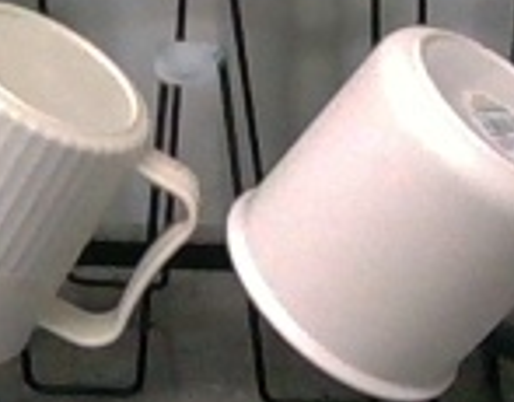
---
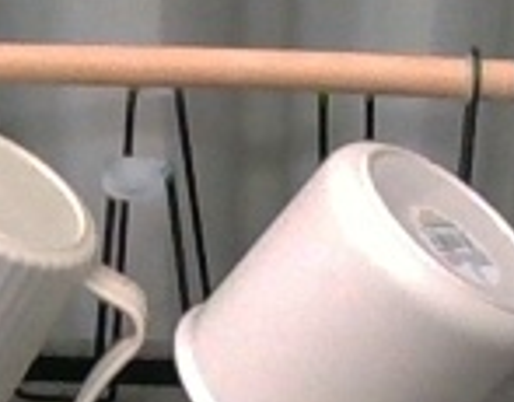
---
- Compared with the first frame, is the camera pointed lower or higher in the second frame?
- higher
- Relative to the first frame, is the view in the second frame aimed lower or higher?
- higher
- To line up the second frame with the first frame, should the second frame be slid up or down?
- up
